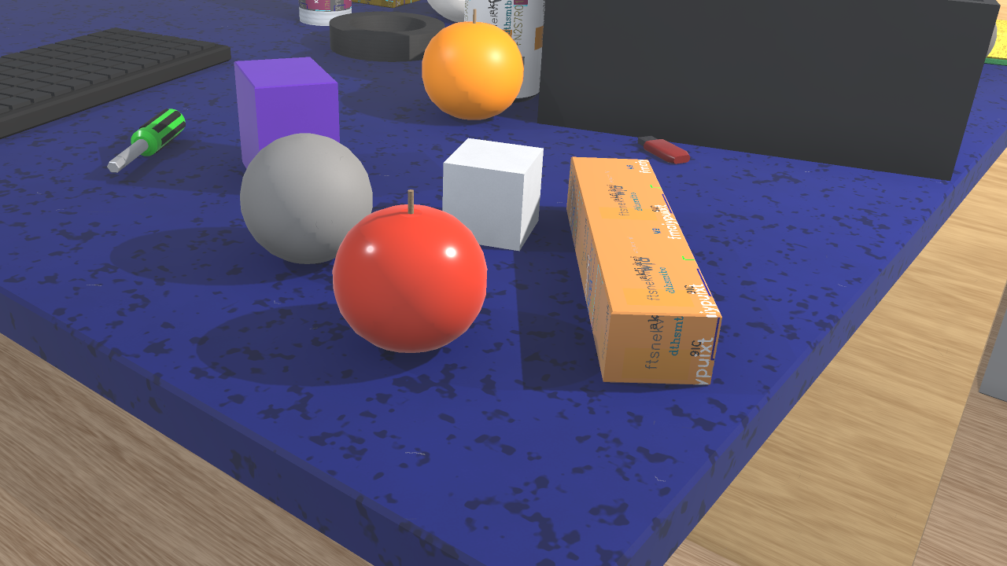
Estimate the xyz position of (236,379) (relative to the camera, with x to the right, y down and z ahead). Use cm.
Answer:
(-11.1, 4.0, 38.8)

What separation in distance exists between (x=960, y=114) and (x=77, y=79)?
64.2cm

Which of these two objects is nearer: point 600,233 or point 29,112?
point 600,233

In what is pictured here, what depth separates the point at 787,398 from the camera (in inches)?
16.68

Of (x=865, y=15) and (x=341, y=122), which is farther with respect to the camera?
(x=341, y=122)

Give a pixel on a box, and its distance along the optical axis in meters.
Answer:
(639, 277), 0.413 meters

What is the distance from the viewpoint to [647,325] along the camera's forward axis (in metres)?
0.39

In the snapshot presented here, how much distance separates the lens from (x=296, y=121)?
0.55 m

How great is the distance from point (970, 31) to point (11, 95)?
0.66 metres

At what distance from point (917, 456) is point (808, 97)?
0.86 m

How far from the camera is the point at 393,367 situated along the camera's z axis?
402mm

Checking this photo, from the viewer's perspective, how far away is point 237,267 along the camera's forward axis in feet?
1.57

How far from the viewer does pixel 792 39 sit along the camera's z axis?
64.1cm

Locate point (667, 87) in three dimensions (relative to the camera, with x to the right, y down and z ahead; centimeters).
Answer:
(12.0, -14.3, 68.1)

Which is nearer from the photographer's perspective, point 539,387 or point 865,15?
point 539,387

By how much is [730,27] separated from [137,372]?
459 mm

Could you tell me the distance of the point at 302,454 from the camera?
1.135ft

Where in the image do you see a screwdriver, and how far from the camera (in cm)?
(150, 137), 60.7 cm

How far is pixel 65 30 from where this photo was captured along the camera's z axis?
0.92 meters
